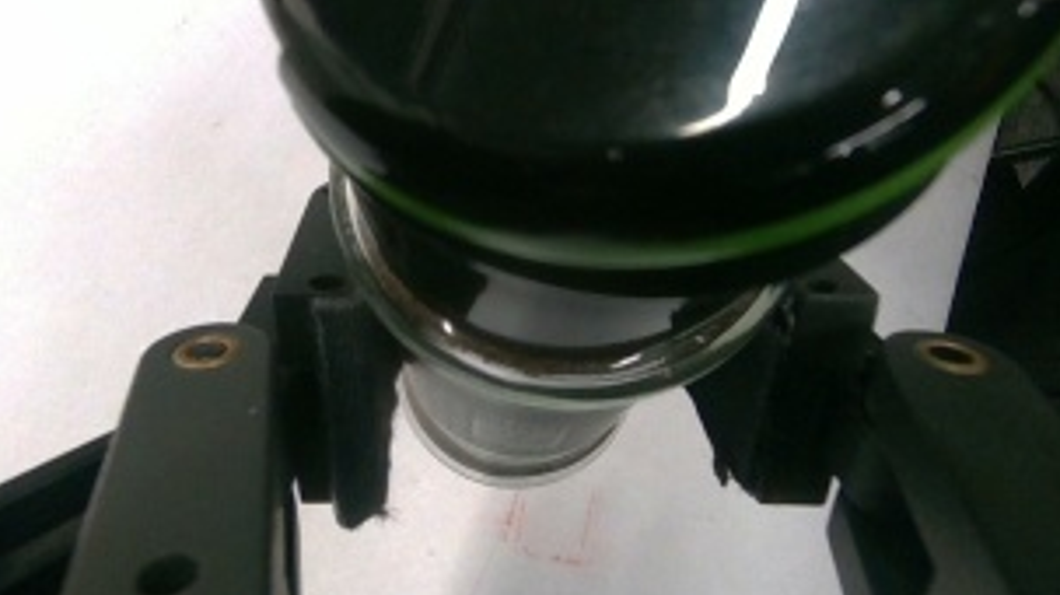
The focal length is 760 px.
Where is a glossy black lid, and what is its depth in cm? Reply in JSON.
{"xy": [641, 75], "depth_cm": 5.4}
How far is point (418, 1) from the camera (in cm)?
5.7
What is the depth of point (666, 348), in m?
0.08
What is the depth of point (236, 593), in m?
0.05
